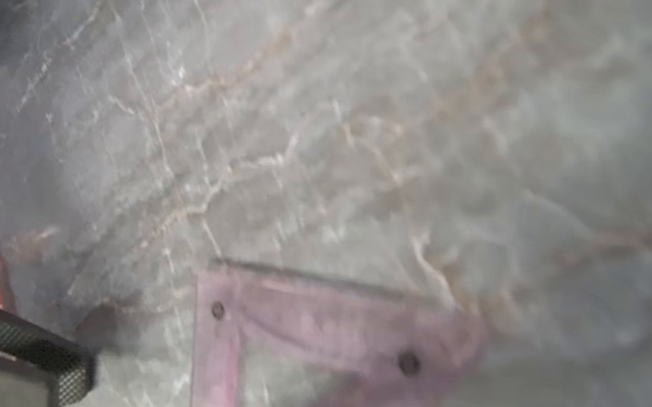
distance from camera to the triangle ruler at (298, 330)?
I'd say 104 millimetres.
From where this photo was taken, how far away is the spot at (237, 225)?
115 millimetres from the camera.
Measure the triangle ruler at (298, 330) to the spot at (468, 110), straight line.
Best guess: 54 millimetres.
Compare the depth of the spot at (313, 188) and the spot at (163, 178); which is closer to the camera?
That would be the spot at (313, 188).
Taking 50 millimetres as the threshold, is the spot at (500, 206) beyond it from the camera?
Yes.
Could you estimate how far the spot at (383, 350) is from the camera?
It's 95 millimetres away.
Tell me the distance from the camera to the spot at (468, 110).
Maybe 92 millimetres.
